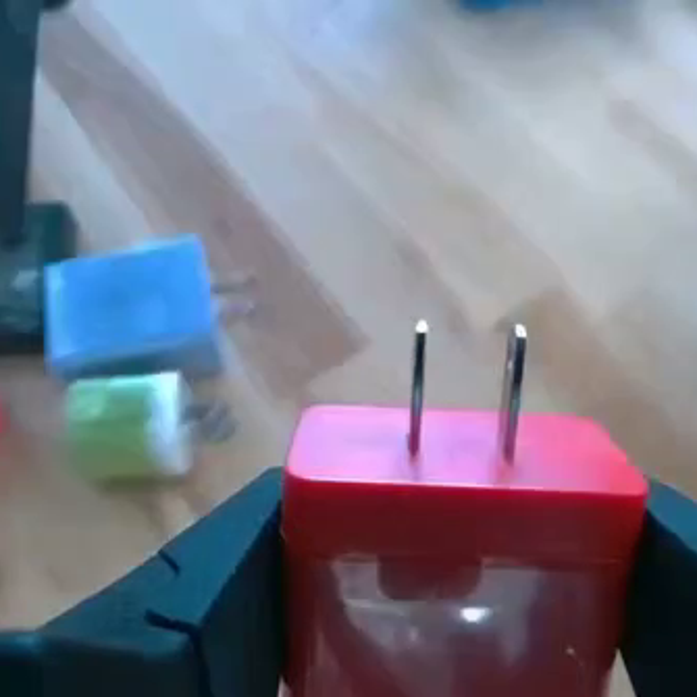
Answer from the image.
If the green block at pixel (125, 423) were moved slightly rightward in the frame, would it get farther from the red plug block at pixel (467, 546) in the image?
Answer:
no
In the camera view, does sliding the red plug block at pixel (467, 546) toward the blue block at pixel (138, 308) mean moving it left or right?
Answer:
left
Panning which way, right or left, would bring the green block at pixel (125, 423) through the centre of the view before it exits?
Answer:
left
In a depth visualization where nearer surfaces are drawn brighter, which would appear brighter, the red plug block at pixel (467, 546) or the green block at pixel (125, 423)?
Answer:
the red plug block
